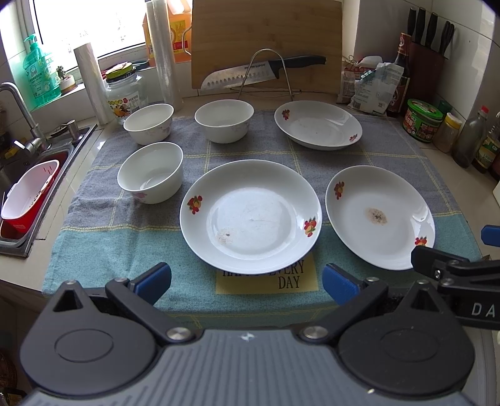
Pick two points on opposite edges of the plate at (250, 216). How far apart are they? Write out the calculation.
True size ≈ 17.8 cm
Opposite edges: (179, 217), (321, 217)
Size in pixels = 321 - 179 = 142 px
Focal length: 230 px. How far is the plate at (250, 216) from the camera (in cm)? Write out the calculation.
Distance from the camera = focal length × true size / size in pixels = 230 × 17.8 / 142 = 28.8 cm
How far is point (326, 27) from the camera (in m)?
0.389
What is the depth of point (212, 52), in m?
0.441
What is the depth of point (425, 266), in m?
0.114
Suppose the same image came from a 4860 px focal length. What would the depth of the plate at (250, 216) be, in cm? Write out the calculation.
Distance from the camera = focal length × true size / size in pixels = 4860 × 17.8 / 142 = 609.2 cm
